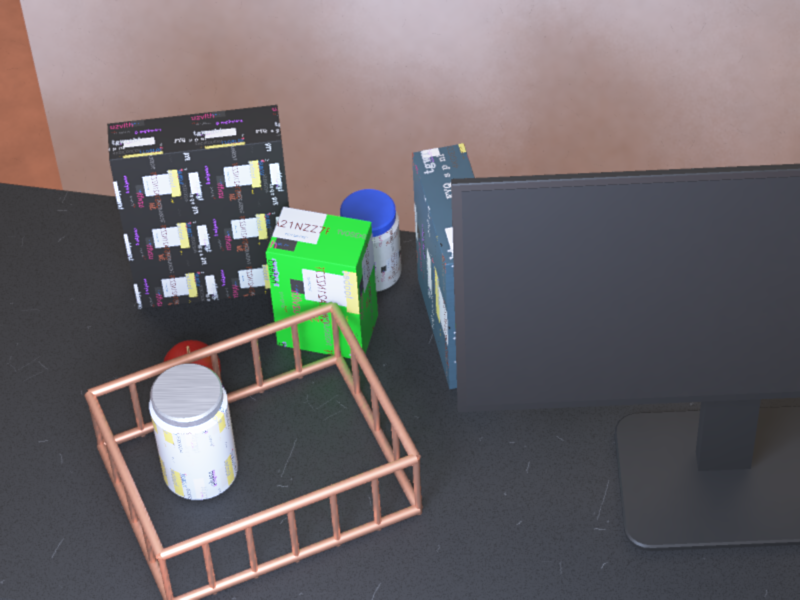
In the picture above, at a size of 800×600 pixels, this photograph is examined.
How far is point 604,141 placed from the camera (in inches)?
118.05

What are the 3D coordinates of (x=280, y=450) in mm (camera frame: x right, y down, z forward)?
(-127, 160, 2476)

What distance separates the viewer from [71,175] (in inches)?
128.14

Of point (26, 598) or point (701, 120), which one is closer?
point (26, 598)

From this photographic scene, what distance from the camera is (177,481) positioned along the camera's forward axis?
7.925 ft

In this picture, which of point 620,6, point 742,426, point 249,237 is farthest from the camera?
point 620,6

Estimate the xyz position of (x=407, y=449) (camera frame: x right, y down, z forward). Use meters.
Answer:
(0.008, 0.151, 2.347)

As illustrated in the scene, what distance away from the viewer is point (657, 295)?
218.0cm

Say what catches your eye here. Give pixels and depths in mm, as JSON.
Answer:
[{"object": "jar", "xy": [193, 431], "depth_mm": 2341}]

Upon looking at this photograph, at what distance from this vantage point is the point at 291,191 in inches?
125.72

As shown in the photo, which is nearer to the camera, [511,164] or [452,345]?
[452,345]

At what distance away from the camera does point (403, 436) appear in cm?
235.5

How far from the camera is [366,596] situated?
7.740 ft

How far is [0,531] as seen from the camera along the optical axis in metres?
2.424

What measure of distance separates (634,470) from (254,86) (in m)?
0.877

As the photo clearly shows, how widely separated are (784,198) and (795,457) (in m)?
0.445

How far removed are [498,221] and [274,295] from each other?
0.465 m

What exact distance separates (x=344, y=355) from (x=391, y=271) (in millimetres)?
113
